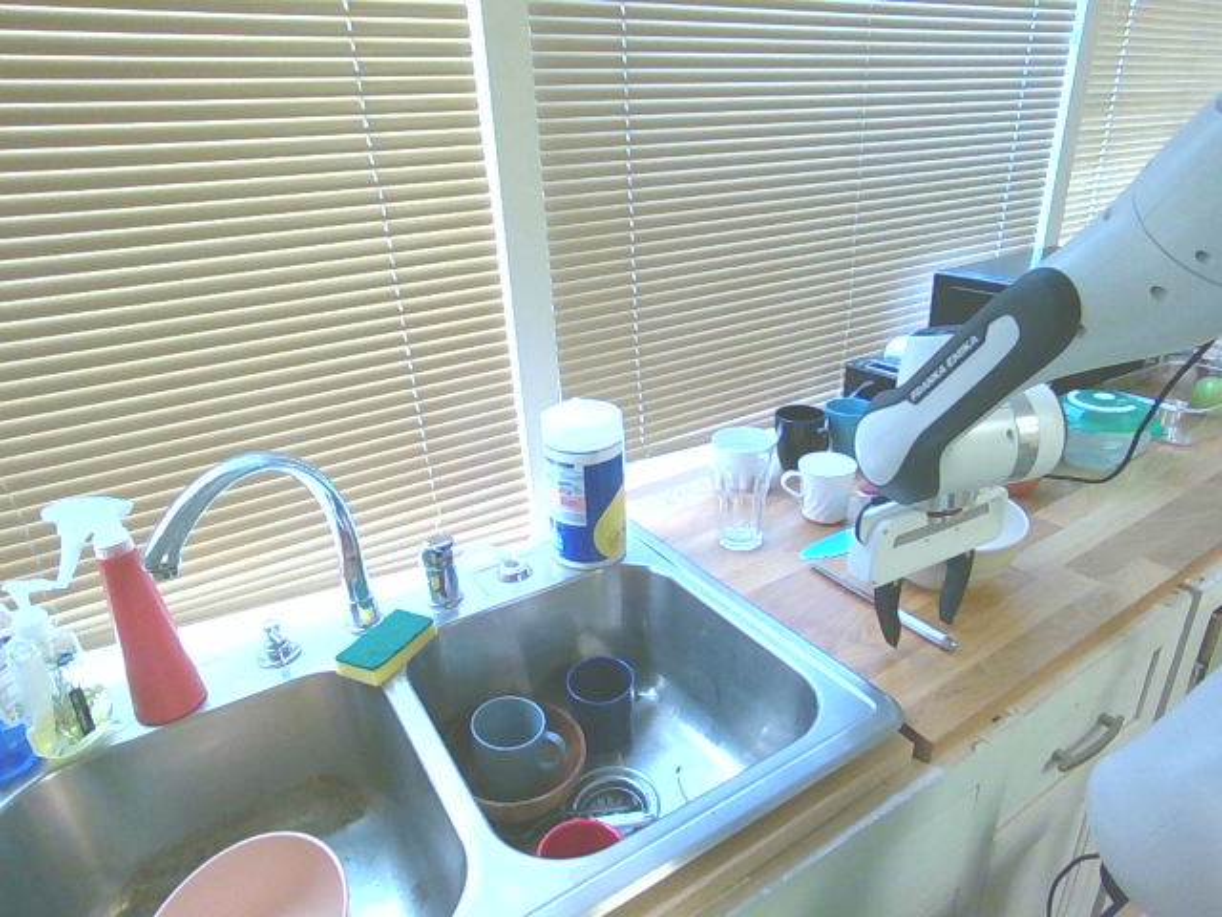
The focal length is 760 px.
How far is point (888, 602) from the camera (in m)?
0.806
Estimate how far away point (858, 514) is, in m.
0.754
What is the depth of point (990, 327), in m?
0.528
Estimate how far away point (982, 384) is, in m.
0.536
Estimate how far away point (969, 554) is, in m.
0.836
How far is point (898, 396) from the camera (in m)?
0.622
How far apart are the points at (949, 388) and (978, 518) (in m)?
0.308
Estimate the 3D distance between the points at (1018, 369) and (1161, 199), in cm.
12.5
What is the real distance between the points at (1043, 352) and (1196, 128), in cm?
14.2
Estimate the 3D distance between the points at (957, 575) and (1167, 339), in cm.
42.8
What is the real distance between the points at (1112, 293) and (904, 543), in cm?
36.3
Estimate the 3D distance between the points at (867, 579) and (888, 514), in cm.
6.9
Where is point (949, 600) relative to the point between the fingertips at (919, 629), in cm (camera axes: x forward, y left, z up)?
0.3, -3.6, 3.2
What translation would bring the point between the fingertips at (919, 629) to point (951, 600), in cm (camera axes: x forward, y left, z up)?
0.0, -3.7, 3.3
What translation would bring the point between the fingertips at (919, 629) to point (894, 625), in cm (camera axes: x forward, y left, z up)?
-4.0, 4.3, 1.3
